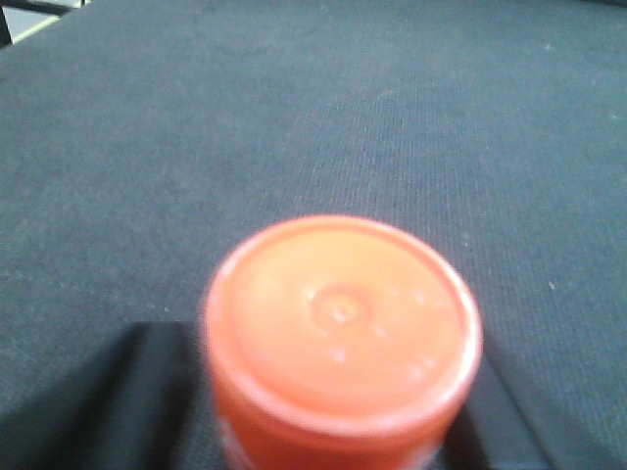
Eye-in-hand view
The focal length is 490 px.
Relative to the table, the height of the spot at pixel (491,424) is 68 millimetres.
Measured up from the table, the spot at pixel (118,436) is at 66 millimetres.
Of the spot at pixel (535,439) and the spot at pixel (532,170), the spot at pixel (532,170) is lower.
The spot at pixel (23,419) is 66 millimetres above the table.
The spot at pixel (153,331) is 56 millimetres above the table.
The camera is 137 millimetres above the table.
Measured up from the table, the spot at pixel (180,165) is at 0 millimetres.
